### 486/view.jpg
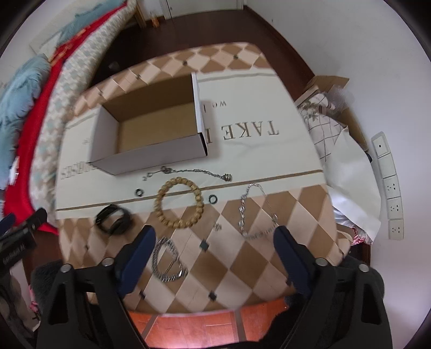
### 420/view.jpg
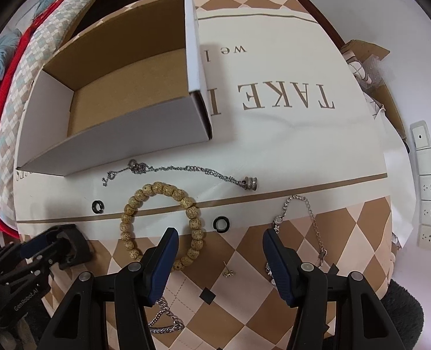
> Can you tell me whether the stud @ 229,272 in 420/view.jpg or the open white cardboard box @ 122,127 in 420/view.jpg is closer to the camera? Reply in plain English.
The open white cardboard box, by the look of it.
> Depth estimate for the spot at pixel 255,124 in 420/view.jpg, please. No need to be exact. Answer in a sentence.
The camera is 14 centimetres from the spot at pixel 255,124 in 420/view.jpg.
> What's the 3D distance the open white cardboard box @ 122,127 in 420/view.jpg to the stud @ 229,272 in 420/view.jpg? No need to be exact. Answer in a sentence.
I get 13 centimetres.
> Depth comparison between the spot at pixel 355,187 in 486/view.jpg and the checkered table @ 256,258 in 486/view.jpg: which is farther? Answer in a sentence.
That would be the spot at pixel 355,187 in 486/view.jpg.
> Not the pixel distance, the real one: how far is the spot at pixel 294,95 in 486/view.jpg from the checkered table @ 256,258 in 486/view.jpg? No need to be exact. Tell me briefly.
Somewhere around 93 centimetres.
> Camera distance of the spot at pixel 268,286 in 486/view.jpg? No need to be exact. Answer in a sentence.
That's 21 centimetres.
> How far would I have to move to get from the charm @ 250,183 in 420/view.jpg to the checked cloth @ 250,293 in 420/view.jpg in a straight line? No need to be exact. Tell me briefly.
Straight line: 10 centimetres.
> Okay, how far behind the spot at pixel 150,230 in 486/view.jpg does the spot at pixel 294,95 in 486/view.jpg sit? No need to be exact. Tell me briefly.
About 69 centimetres.
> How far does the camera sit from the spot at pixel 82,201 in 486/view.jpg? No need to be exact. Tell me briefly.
Around 26 centimetres.
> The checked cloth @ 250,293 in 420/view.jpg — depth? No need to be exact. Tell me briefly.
13 centimetres.
